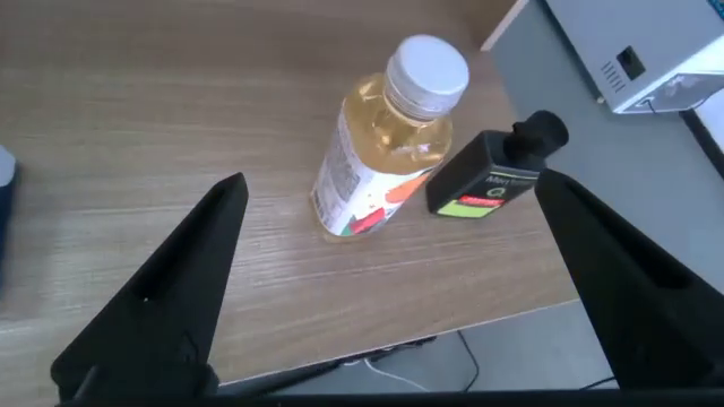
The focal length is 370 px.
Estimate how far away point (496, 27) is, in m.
0.483
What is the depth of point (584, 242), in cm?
9.4
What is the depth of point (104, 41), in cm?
32.8
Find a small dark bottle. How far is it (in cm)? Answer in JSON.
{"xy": [489, 174], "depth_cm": 29.8}
